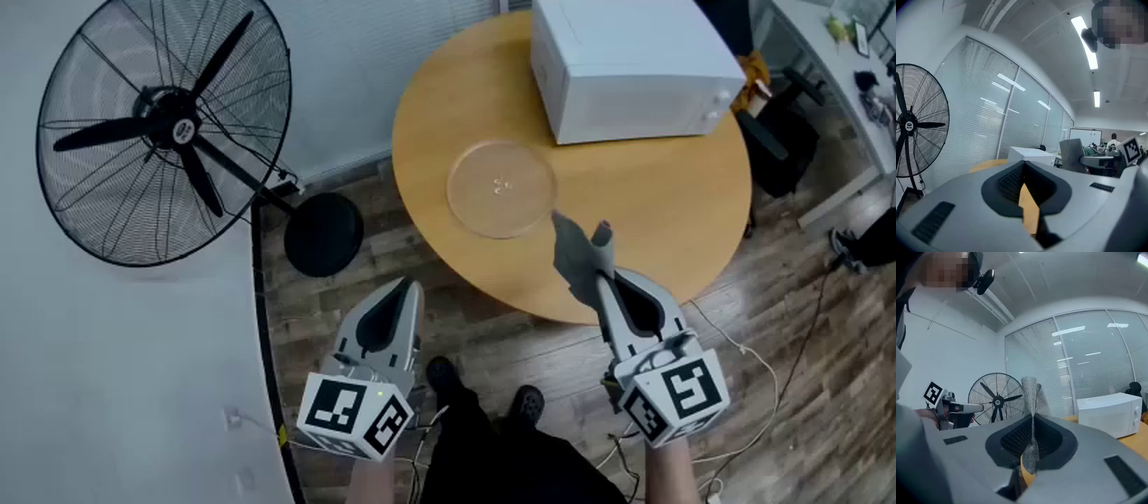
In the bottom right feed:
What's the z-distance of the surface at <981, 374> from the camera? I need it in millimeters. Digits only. 1235
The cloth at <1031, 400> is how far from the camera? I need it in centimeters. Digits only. 11.1
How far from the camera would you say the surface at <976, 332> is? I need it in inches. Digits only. 49.2
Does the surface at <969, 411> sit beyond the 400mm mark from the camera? No
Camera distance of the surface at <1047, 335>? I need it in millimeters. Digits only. 1099
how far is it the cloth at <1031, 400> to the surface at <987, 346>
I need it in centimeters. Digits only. 167.9
